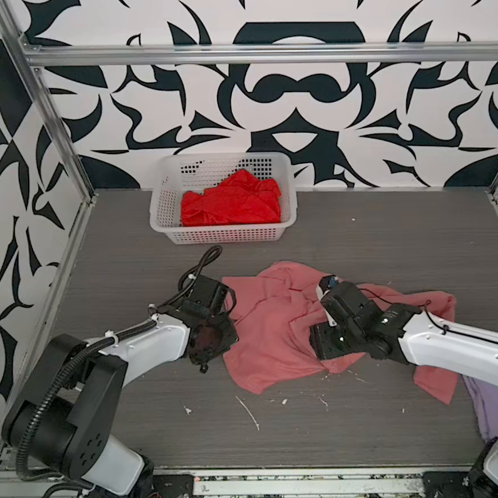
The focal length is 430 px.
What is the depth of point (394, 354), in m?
0.63
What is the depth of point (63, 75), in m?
1.02
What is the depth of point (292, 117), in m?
1.11
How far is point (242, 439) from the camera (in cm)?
82.1
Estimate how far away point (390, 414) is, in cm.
84.9
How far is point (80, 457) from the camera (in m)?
0.45
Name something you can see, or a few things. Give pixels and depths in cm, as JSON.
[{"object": "white plastic basket", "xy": [197, 197], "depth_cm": 118.8}, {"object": "red t shirt", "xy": [243, 198], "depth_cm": 113.9}]
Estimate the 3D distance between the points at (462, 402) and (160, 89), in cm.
96.2
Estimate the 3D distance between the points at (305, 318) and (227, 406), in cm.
23.7
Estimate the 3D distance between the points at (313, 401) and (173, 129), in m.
0.74
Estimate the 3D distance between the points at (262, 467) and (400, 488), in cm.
24.7
